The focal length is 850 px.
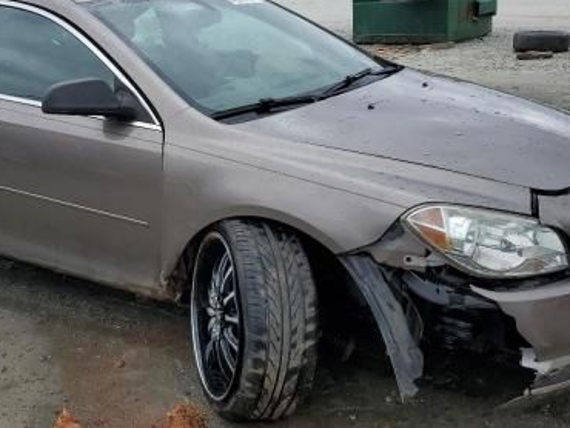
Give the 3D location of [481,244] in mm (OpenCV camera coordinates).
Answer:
(608, 93, 2697)

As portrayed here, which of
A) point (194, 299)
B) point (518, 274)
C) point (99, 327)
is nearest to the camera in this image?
point (518, 274)

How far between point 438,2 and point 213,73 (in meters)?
11.2

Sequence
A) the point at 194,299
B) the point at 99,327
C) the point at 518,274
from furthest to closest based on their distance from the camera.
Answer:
the point at 99,327, the point at 194,299, the point at 518,274

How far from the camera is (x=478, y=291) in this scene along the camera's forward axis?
2703 mm

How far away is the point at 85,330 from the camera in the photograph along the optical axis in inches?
153

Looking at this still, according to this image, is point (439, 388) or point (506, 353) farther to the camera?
point (439, 388)

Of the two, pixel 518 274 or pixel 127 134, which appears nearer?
pixel 518 274

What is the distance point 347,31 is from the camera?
704 inches

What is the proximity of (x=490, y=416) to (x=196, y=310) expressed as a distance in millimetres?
1154

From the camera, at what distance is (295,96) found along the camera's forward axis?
3522 mm

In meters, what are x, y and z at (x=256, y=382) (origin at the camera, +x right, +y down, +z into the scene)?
(-0.10, 0.57, 2.89)

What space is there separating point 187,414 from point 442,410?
94 centimetres

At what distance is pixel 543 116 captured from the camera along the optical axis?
353cm

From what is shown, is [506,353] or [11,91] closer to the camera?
[506,353]

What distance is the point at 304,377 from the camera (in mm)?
2943

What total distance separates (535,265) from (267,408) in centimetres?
102

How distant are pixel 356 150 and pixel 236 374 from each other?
2.90 ft

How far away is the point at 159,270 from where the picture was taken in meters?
3.38

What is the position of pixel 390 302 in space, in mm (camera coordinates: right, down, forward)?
(344, 290, 2823)

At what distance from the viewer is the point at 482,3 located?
14.9 meters

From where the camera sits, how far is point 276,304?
9.36 feet

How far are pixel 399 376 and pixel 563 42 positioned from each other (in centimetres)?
1094
